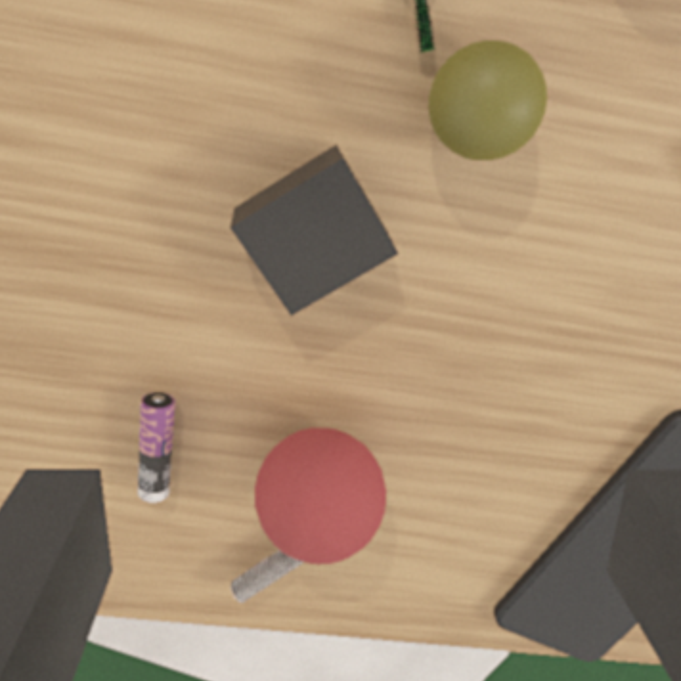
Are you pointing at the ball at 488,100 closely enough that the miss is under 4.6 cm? No
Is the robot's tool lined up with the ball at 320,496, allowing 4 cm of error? No
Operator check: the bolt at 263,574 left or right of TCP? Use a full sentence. With respect to the fingers, the bolt at 263,574 is located on the left.
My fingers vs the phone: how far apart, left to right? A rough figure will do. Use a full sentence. The TCP must translate sideways to align with the phone, by 13 cm to the right.
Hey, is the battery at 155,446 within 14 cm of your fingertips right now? No
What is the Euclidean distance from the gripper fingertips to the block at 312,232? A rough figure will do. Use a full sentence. Distance from the claw tips to the block at 312,232 is estimated at 15 cm.
